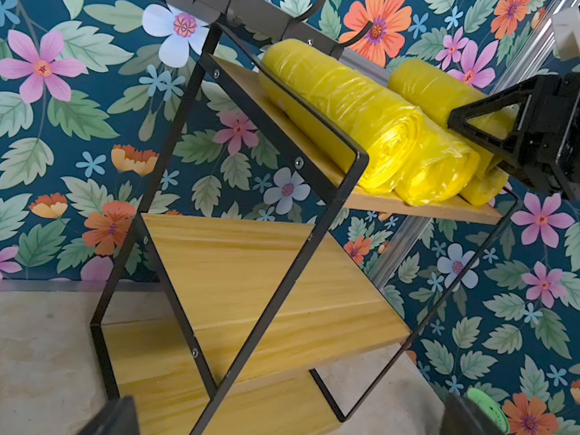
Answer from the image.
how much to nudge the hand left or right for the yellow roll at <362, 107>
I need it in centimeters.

I'd say 4.1 centimeters right.

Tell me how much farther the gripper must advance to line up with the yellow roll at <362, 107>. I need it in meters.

About 0.186 meters, forward only.

